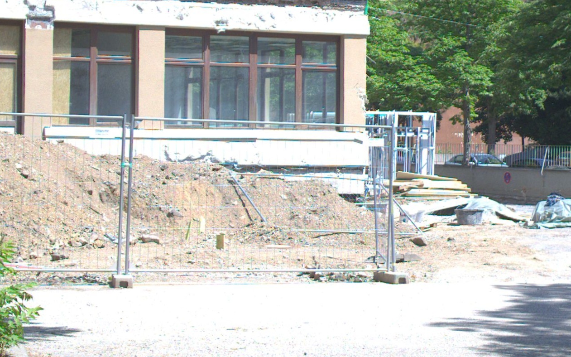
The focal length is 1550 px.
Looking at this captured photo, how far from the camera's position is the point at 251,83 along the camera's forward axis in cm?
4848

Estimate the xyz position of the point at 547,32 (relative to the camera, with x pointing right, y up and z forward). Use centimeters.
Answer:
(865, 478, 5090)

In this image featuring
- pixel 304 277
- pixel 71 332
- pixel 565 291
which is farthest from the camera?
pixel 304 277

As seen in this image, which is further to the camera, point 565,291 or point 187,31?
point 187,31

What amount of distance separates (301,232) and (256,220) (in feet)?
6.07

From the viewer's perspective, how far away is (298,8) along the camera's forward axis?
40.6m

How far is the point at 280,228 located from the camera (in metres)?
26.8

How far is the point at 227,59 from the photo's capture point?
1577 inches

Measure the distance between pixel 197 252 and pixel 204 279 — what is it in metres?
3.56

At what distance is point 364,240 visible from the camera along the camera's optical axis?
1037 inches

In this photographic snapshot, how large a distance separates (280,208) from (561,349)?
53.9 feet

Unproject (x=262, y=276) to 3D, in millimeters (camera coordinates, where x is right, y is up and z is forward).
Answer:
(-283, -1213, 19411)

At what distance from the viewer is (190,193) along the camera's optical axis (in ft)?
92.1

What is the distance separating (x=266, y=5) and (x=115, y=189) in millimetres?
13699

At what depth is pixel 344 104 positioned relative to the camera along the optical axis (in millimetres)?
41444

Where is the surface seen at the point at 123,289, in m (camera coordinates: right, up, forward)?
(-1.80, -1.22, 17.30)

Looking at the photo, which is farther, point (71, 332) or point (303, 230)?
point (303, 230)

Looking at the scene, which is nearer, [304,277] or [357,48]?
[304,277]

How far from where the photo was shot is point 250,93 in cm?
4860

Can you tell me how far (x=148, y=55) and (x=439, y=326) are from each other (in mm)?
25885

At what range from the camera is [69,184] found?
26.2m

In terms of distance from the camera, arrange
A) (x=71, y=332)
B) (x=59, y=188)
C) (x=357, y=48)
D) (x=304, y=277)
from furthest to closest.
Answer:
1. (x=357, y=48)
2. (x=59, y=188)
3. (x=304, y=277)
4. (x=71, y=332)

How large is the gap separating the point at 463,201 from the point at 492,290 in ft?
77.5
